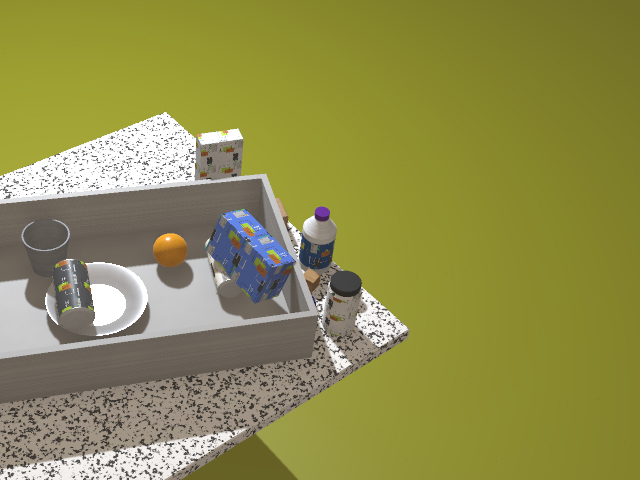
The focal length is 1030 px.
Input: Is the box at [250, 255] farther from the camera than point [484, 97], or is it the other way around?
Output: point [484, 97]
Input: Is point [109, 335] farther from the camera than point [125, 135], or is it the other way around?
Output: point [125, 135]
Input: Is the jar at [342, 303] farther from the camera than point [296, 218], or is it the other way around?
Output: point [296, 218]
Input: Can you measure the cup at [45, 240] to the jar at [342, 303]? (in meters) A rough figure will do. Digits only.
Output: 0.6
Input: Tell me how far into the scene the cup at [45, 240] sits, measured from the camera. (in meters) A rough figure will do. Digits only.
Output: 2.0
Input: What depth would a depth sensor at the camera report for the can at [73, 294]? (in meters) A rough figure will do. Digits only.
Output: 1.9
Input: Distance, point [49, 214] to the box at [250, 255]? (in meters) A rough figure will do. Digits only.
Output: 0.4
